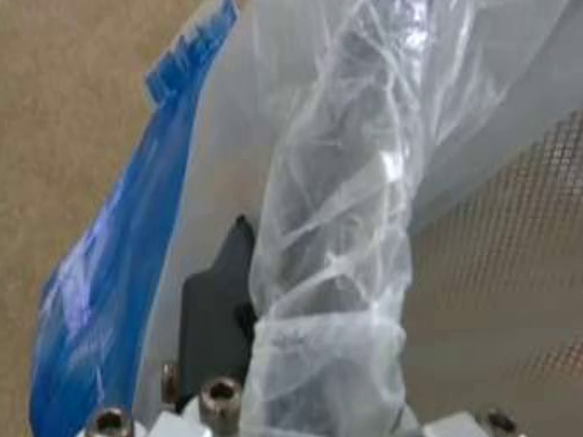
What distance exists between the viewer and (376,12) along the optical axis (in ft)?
0.366

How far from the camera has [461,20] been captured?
11.9 centimetres

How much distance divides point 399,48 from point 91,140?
494mm

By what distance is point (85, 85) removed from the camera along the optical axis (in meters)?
0.574

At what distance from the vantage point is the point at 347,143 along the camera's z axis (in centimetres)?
10.7

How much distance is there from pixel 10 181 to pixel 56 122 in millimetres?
72

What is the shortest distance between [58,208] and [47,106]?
9.1 centimetres

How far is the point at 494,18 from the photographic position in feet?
0.421

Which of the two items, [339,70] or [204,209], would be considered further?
[204,209]

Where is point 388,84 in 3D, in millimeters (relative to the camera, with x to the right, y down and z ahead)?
(18, -19, 109)

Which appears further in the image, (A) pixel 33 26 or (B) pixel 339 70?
(A) pixel 33 26

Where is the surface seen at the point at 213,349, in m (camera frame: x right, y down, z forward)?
(-0.016, 0.020, 0.112)

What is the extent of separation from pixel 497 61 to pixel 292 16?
0.156 feet

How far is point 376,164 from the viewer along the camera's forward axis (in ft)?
0.347

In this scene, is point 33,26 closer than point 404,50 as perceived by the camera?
No

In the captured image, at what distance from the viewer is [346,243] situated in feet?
0.341

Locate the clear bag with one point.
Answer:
[351,197]

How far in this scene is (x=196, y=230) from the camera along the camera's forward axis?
14.9cm
